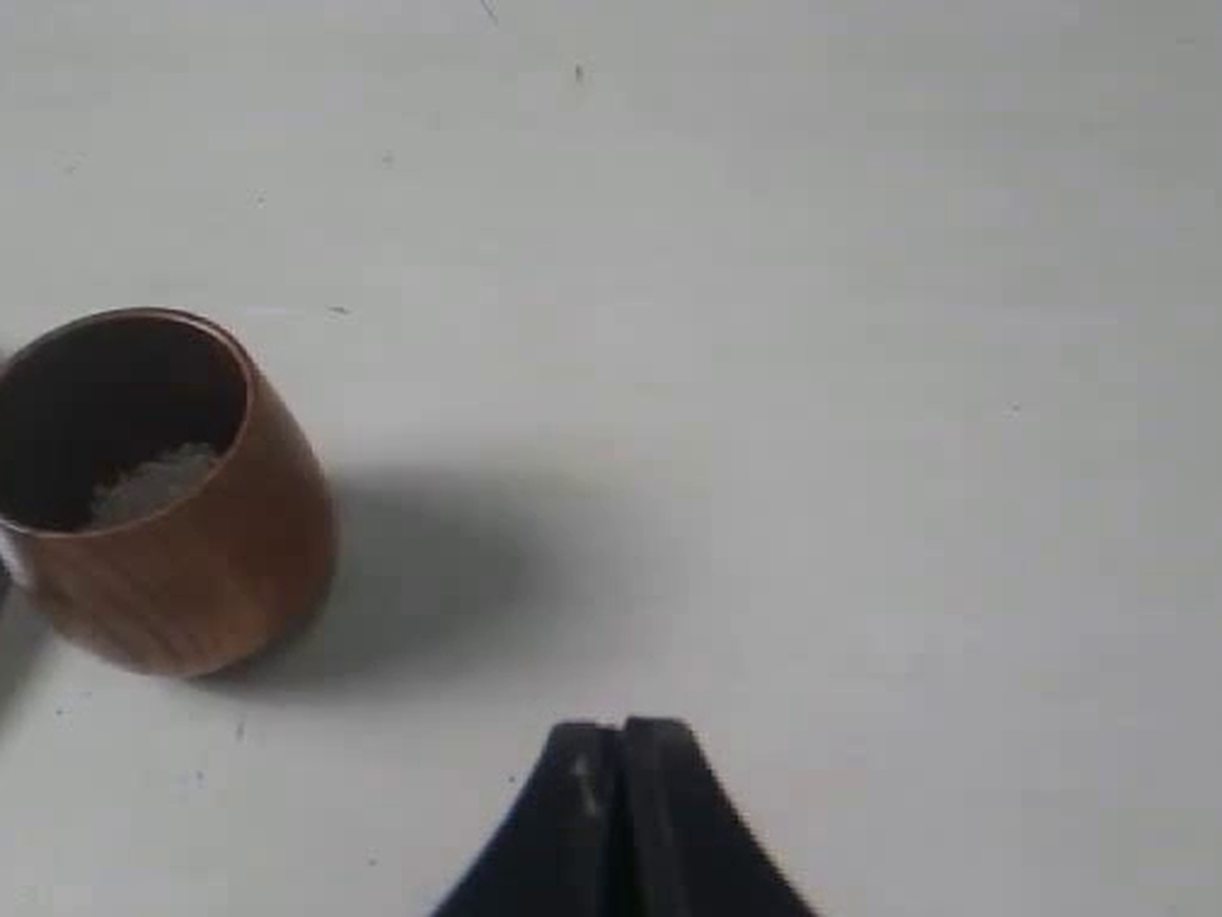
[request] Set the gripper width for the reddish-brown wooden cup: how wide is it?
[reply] 0.072 meters
